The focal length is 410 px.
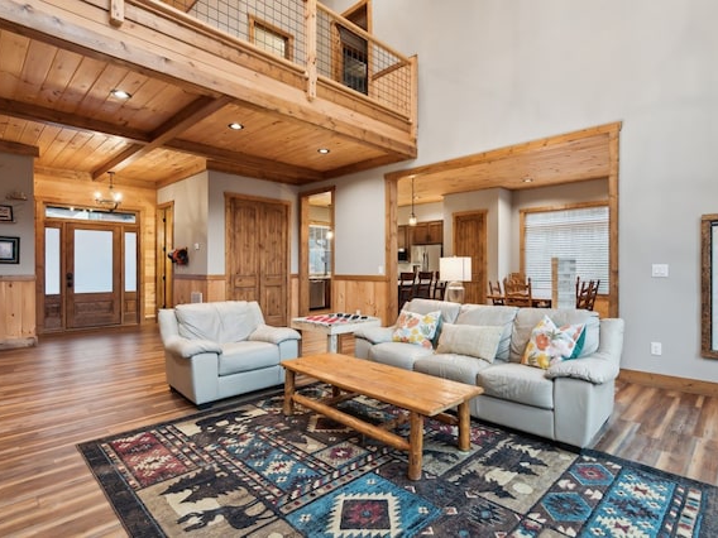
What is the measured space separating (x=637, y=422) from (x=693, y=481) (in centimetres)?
90

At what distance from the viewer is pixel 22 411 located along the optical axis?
333cm

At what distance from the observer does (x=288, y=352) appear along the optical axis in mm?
4048

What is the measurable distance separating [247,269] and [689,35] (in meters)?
6.32

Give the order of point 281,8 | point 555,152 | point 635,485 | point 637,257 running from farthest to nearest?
point 281,8, point 555,152, point 637,257, point 635,485

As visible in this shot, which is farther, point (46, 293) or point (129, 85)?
point (46, 293)

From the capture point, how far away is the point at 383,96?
21.6 ft

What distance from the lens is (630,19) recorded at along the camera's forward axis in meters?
4.09

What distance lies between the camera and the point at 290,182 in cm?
751

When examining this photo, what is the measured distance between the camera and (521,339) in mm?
3378

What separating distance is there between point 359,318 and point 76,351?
407cm

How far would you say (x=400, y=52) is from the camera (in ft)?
20.5

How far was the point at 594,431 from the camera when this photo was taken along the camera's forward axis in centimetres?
268

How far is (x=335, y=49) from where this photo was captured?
7510 millimetres

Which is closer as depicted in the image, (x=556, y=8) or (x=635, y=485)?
(x=635, y=485)

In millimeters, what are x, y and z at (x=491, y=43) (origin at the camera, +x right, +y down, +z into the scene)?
(1653, -2826, 5119)

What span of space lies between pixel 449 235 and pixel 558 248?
2.18m

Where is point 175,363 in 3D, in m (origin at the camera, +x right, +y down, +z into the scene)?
(-1.65, 0.85, 3.66)

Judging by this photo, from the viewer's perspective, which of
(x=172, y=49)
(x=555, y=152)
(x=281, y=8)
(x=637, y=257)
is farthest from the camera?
(x=281, y=8)

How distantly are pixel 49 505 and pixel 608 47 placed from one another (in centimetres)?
582

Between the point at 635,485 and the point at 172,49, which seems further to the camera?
the point at 172,49

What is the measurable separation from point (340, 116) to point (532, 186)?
16.5 feet

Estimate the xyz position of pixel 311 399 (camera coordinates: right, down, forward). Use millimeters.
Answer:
(-387, 1065, 3321)
